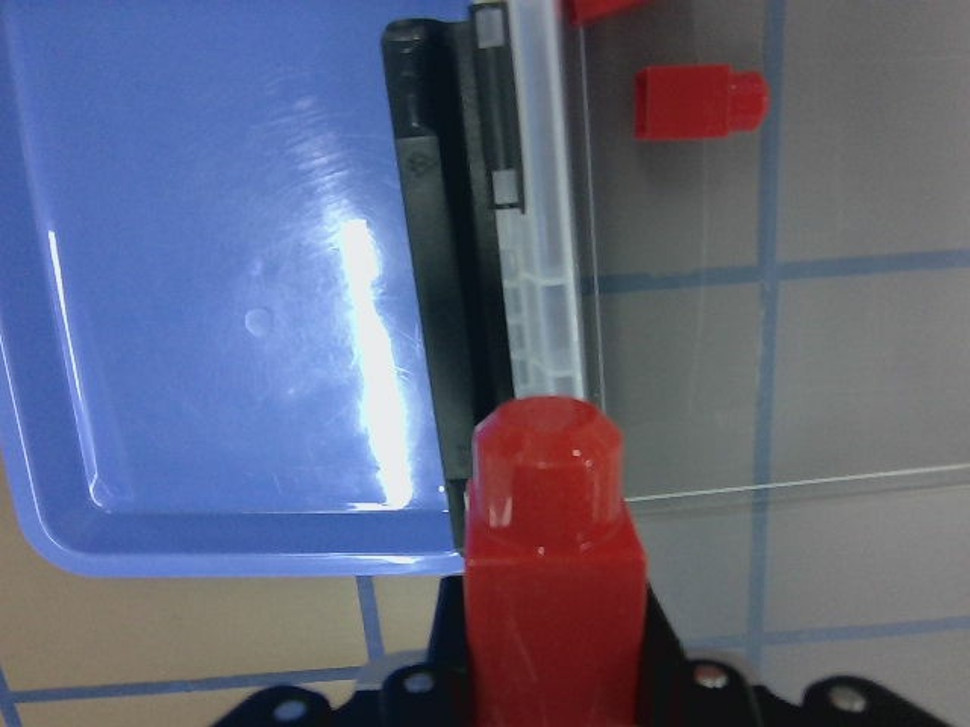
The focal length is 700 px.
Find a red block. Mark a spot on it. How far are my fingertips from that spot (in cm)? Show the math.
Where the fingertips would meet: at (543, 618), depth ≈ 16.0 cm
Red block: at (553, 552), depth ≈ 11.8 cm
Ahead = object depth - fingertip depth = 11.8 - 16.0 = -4.2 cm
Right of the fingertips ≈ -0.2 cm
Down from the fingertips ≈ -2.6 cm
Distance = √(ahead² + right² + down²) = √((-4.2)² + (-0.2)² + (-2.6)²) = 4.9 cm
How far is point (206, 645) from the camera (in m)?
0.44
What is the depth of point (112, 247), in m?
0.36
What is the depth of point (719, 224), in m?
0.36
